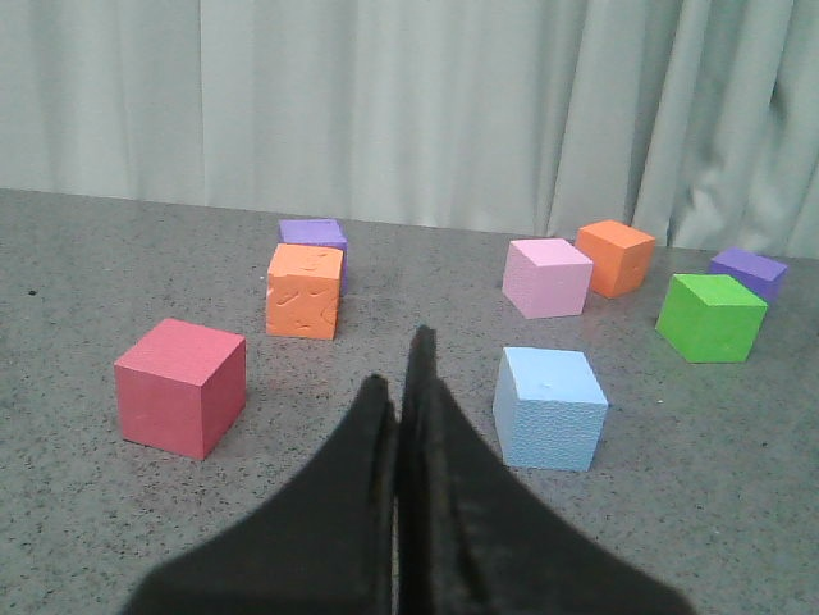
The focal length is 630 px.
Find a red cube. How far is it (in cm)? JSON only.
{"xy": [181, 381], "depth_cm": 38.6}
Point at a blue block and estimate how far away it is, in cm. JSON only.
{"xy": [550, 406], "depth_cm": 41.3}
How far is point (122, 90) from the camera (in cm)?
74.3
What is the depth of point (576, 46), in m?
0.74
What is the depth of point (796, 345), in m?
0.63
